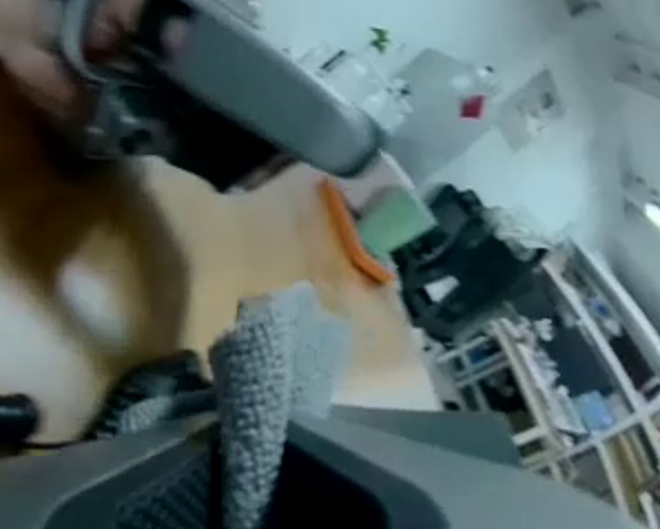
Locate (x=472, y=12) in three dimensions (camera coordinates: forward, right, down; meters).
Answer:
(2.074, 1.138, -1.811)

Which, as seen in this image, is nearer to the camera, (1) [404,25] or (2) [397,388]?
(2) [397,388]

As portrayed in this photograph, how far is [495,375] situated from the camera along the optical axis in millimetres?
3322

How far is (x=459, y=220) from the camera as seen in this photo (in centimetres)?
269.1

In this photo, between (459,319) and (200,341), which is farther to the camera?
(459,319)

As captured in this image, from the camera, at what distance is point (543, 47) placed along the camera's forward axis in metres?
2.27

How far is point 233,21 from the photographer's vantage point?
0.10 m

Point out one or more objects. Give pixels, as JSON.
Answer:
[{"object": "coiled cord", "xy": [131, 392]}, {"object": "grey cloth", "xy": [269, 381]}]

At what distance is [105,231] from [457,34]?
2.85 metres

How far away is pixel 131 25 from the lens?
0.331 feet

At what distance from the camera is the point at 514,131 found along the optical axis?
8.812 ft

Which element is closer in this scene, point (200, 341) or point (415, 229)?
point (200, 341)

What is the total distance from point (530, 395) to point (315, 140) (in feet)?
9.67

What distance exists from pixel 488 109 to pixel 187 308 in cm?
264.3

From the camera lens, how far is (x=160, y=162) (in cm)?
22.2

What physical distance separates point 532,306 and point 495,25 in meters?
2.45

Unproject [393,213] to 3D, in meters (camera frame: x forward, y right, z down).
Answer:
(0.470, 0.089, -0.070)

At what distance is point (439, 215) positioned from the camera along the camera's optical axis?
2.81 m
